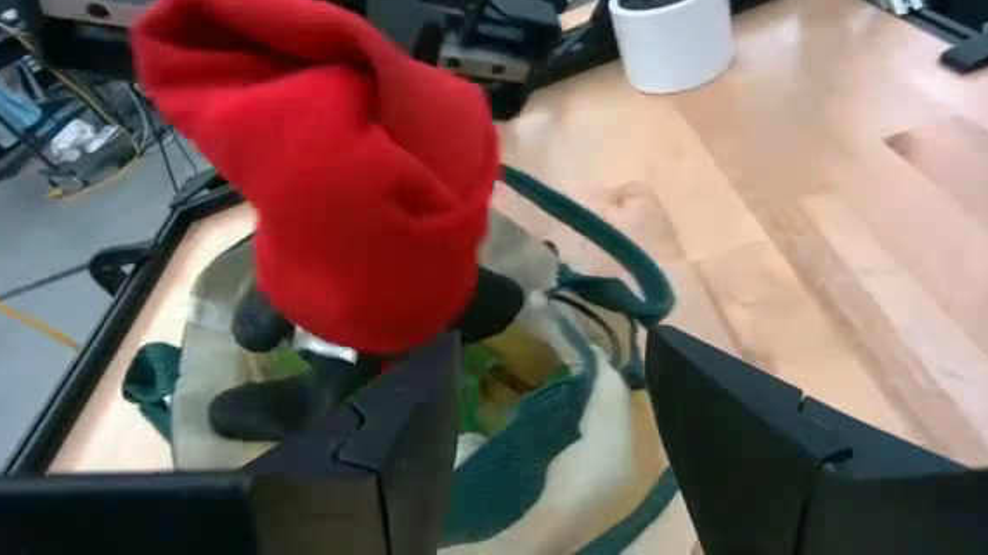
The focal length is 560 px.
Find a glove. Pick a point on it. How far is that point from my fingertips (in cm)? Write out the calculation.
Where the fingertips would meet: at (548, 346), depth ≈ 11.0 cm
Glove: at (328, 191), depth ≈ 11.7 cm
Forward = object depth - fingertip depth = 11.7 - 11.0 = 0.7 cm
Right of the fingertips ≈ -4.5 cm
Down from the fingertips ≈ -3.1 cm
Straight-line distance = √(forward² + right² + down²) = √(0.7² + (-4.5)² + (-3.1)²) = 5.5 cm
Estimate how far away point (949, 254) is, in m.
0.281
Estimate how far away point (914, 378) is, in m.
0.244
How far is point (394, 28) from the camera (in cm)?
18.8
